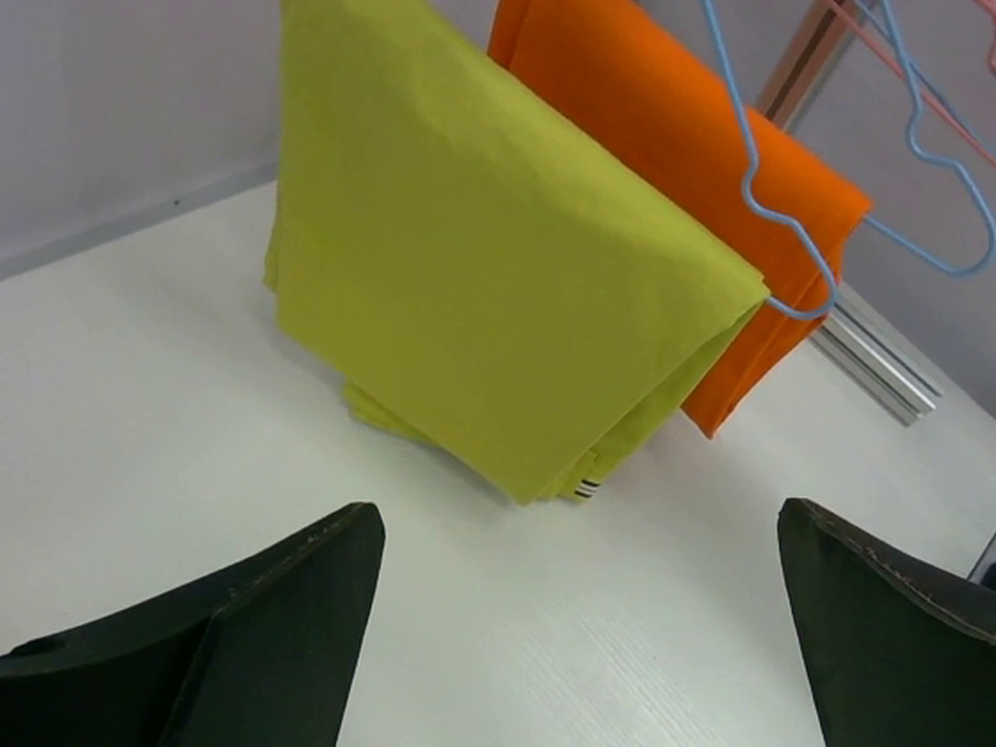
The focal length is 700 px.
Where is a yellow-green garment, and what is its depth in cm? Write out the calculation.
Location: (518, 306)
Edges: (283, 121), (658, 425)
Size in the image = sqrt((658 - 283)^2 + (425 - 121)^2) = 483 px
Actual size ≈ 29.6 cm
Distance from the camera = focal length * actual size / size in the image = 700 * 29.6 / 483 = 42.9 cm
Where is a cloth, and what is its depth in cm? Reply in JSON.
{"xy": [593, 57], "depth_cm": 42.6}
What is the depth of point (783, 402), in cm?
68.7
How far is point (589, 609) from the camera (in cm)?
53.0
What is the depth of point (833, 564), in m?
0.117
